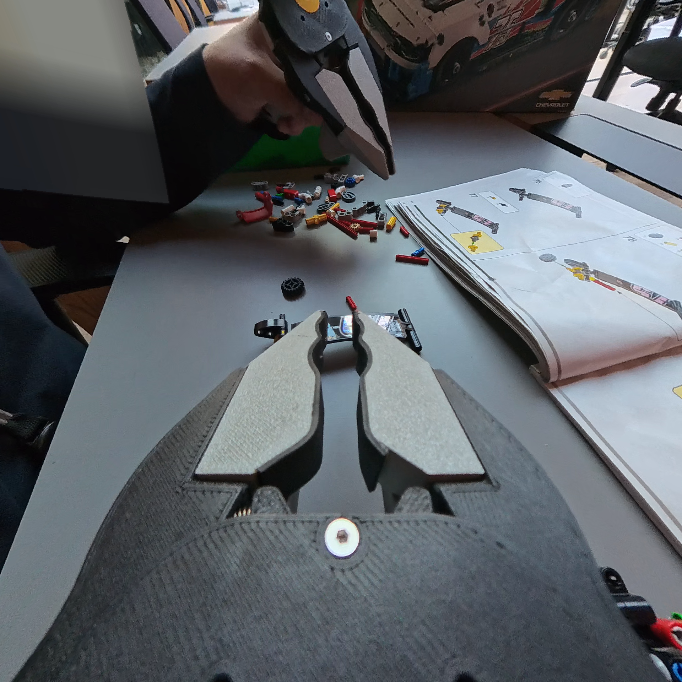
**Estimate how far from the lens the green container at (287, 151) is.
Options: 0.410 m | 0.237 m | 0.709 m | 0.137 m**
0.410 m

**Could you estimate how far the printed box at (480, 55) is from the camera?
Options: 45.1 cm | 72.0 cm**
45.1 cm

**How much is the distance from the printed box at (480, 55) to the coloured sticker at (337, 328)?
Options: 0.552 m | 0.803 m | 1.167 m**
0.552 m

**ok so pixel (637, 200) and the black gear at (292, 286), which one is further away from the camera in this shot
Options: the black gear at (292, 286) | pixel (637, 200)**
pixel (637, 200)

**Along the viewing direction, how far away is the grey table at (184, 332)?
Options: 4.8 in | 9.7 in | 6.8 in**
9.7 in

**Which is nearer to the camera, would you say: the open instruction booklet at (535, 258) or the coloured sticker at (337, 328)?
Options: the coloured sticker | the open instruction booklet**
the coloured sticker

